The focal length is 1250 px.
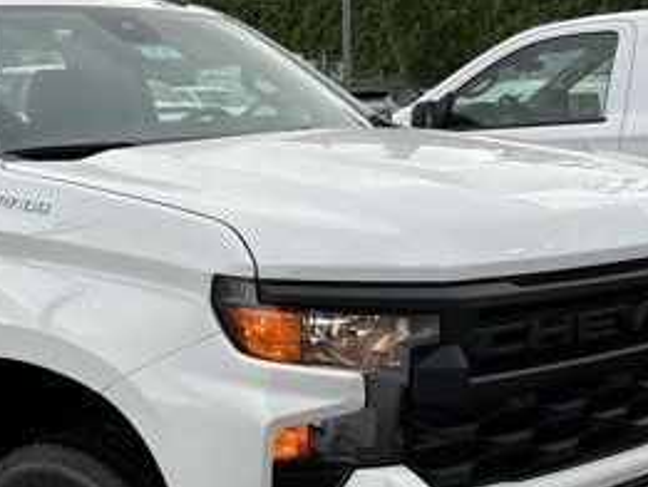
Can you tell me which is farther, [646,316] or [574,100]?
[574,100]

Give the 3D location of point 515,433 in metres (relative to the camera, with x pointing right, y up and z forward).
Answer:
(0.40, -0.40, 2.64)

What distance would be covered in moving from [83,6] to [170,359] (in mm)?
2008

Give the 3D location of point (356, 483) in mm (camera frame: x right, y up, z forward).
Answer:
(63, -468, 2430)

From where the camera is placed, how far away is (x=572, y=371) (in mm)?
2710

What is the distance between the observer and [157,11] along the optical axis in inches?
173

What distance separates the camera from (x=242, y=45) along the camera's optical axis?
14.7ft

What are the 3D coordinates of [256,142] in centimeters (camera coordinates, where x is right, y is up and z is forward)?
(-19, 28, 350)

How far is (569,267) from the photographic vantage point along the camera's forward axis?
271cm

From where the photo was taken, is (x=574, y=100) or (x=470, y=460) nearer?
(x=470, y=460)

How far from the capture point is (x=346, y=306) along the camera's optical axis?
2.45 m

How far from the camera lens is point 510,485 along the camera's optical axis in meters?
2.61

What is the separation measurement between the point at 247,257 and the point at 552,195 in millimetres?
816

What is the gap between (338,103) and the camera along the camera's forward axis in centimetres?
443

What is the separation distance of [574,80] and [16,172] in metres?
5.09

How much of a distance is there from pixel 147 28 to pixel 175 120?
1.84ft

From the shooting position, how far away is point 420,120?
692 centimetres

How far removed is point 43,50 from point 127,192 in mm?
1169

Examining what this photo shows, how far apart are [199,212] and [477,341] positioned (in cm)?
63

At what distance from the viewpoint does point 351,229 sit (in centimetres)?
253
